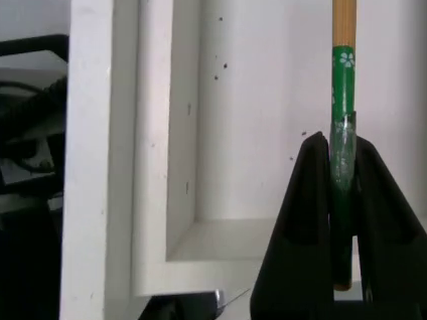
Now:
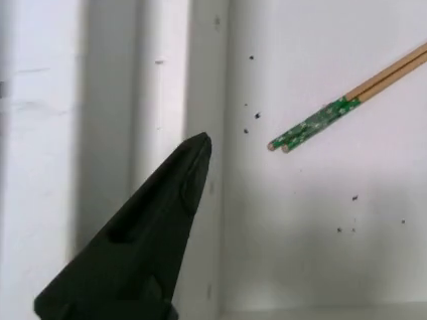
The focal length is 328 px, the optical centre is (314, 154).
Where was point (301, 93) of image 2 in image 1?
[261, 49]
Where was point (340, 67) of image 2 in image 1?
[293, 30]
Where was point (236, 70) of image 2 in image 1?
[208, 29]
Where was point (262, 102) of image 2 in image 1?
[229, 55]
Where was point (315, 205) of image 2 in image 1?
[272, 138]
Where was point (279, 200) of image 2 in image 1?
[243, 133]
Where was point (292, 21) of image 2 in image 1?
out of view
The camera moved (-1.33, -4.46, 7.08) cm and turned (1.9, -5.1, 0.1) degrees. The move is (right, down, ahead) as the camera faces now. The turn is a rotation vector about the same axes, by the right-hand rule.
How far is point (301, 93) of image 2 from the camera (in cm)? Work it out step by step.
Same point in image 1: (261, 49)
Lens distortion: small
Without the rotation = (261, 49) rotated by (-1.9, 5.1, -0.1) degrees = (291, 62)
Shift in y = 62 − 93 = -31 px
Pixels from centre = 62 − 154 = -92 px
Depth = (focal length × move down − pixels from centre × move ahead) ÷ shift = (328 × (-4.46) − (-92) × 7.08) ÷ (-31) = (-1462.88 − (-651.36)) ÷ (-31) = -811.52 ÷ (-31) = 26.2 cm
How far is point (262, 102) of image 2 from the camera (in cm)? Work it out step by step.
Same point in image 1: (229, 55)
Lens distortion: small
Without the rotation = (229, 55) rotated by (-1.9, 5.1, -0.1) degrees = (260, 69)
Shift in y = 69 − 102 = -33 px
Pixels from centre = 69 − 154 = -85 px
Depth = (focal length × move down − pixels from centre × move ahead) ÷ shift = (328 × (-4.46) − (-85) × 7.08) ÷ (-33) = (-1462.88 − (-601.8)) ÷ (-33) = -861.08 ÷ (-33) = 26.1 cm
